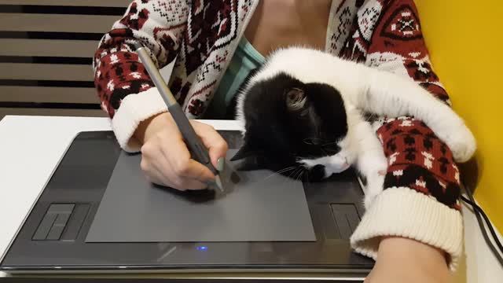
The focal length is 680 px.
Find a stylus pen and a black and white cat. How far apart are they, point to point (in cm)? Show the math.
Stylus pen: pixel (178, 114), depth: about 59.5 cm
Black and white cat: pixel (332, 115), depth: about 69.8 cm
Gap in the image plane: about 14.6 cm
Depth gap = 69.8 - 59.5 = 10.3 cm
Total distance = sqrt(gap in the image plane^2 + depth gap^2) = sqrt(14.6^2 + 10.3^2) = 17.9 cm
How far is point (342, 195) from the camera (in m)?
0.58
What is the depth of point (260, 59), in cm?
79.3
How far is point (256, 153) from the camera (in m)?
0.64
